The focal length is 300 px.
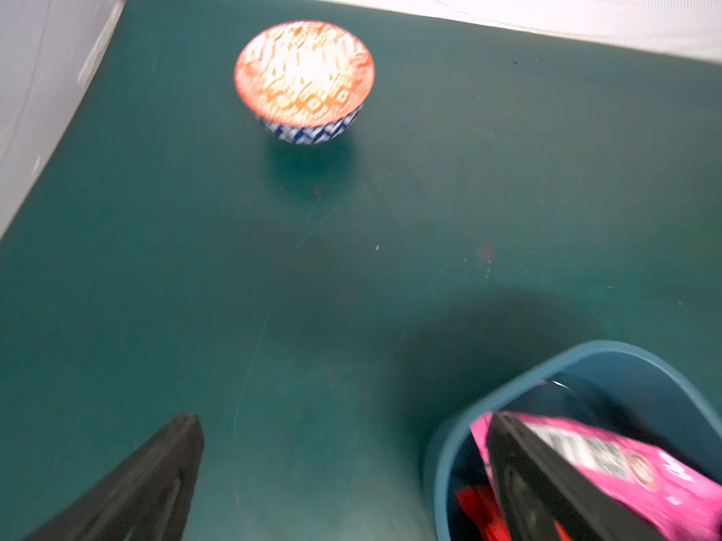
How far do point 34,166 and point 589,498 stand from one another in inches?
17.48

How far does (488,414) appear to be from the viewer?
0.573ft

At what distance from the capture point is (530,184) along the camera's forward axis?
298 mm

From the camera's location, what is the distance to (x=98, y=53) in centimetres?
34.0

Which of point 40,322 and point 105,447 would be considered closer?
point 105,447

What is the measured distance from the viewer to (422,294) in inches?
9.90

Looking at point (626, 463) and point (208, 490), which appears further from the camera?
point (208, 490)

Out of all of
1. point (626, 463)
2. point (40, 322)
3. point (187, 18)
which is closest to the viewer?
point (626, 463)

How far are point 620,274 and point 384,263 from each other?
203 millimetres

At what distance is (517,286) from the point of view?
0.260 m

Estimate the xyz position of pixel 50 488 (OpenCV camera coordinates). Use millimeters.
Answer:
(-201, 132, 189)

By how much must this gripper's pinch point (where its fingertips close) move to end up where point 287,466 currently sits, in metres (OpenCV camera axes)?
(-0.045, 0.074, 0.107)

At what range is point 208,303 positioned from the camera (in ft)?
0.776

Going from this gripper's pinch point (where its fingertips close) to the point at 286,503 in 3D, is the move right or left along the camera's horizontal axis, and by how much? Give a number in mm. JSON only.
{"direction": "left", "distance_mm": 44}

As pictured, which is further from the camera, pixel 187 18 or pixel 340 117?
pixel 187 18

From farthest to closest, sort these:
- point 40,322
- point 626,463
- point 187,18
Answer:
point 187,18, point 40,322, point 626,463

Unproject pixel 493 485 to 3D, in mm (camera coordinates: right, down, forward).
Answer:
(42, 64, 100)

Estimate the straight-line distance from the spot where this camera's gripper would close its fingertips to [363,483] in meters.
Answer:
0.136

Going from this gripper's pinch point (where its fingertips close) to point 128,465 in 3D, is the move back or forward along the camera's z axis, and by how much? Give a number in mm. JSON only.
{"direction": "back", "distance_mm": 28}

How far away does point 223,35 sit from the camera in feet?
1.126

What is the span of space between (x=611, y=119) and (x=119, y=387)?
0.517 metres

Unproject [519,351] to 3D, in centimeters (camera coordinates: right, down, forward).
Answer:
(12.1, 5.8, 24.1)

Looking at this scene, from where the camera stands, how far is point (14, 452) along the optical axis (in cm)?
19.3

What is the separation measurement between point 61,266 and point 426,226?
0.309m

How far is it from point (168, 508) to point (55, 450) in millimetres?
201

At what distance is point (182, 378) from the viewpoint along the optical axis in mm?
217

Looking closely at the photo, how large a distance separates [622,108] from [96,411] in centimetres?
55.9
